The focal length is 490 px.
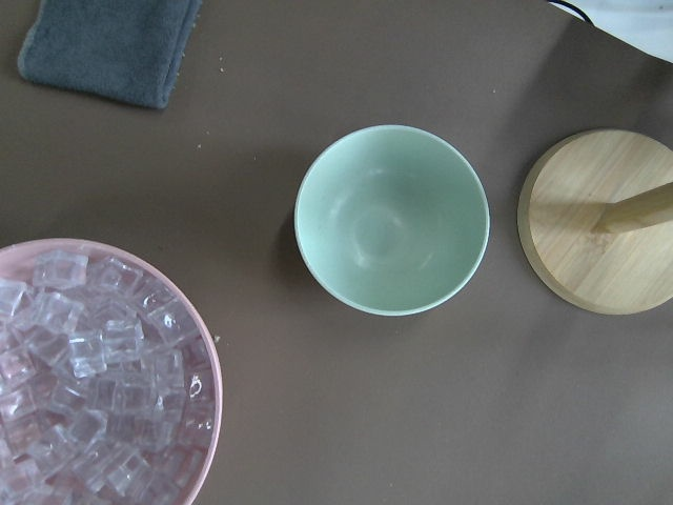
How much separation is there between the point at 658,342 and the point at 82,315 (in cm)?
43.0

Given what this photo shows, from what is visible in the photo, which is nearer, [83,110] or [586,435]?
[586,435]

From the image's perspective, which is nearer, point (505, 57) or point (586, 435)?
point (586, 435)

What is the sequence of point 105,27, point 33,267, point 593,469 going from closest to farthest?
point 33,267 < point 593,469 < point 105,27

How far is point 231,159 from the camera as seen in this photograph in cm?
39.8

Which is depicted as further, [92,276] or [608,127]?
[608,127]

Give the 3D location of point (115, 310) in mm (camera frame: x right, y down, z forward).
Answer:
(-147, 40, 321)

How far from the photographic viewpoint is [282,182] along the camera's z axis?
396 millimetres

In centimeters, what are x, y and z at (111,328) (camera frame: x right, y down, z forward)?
(-14.9, 5.1, 32.1)

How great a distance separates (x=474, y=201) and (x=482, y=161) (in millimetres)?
73

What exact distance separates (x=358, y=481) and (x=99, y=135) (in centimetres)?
34.5

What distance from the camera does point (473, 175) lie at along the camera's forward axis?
1.114 feet

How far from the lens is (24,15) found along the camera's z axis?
411 millimetres

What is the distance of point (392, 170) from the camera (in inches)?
14.83

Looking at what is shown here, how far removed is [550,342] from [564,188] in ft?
0.402

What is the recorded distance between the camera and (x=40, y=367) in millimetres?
333

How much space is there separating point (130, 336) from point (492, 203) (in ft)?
0.951

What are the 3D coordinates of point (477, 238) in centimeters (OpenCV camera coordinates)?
(9.8, -0.9, 34.1)

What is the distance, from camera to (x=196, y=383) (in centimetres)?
31.5

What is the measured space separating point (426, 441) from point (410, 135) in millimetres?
231

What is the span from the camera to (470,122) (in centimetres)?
40.5

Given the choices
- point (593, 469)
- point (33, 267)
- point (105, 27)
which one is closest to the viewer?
point (33, 267)

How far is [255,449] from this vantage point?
0.372 m
